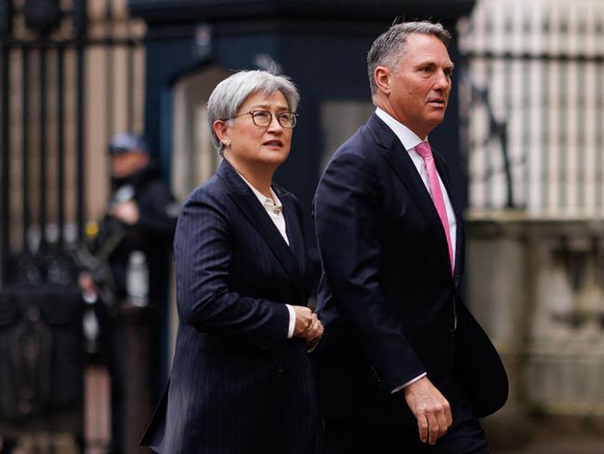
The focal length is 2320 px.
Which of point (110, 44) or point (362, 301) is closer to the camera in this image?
point (362, 301)

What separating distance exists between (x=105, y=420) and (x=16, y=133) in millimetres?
7687

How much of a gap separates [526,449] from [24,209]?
327 cm

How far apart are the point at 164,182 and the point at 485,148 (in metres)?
2.96

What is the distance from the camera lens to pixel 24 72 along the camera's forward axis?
41.9 feet

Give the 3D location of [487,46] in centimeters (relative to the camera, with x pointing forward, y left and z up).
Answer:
(1455, -116, 113)

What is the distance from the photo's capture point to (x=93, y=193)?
2196 cm

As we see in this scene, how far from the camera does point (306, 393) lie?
6.21 m

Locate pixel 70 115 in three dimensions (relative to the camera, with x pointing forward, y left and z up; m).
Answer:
(25.05, 2.50, 1.20)

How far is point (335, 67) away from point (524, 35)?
11.3 feet

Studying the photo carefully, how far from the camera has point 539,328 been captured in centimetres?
1433

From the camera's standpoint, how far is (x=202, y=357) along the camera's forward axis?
19.7ft

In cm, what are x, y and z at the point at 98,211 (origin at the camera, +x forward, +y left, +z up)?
(2143, 188, 14)

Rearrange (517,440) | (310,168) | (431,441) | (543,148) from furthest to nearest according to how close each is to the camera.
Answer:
(543,148), (517,440), (310,168), (431,441)

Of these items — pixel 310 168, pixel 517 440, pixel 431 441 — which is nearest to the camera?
pixel 431 441

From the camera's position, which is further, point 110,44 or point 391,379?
point 110,44

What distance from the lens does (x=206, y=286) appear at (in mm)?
5805

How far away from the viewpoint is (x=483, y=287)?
45.9 ft

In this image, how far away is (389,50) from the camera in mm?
6339

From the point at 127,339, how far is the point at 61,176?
1243 mm

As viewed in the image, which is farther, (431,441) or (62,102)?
(62,102)

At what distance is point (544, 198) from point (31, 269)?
14.6 ft

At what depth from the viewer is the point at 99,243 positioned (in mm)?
12716
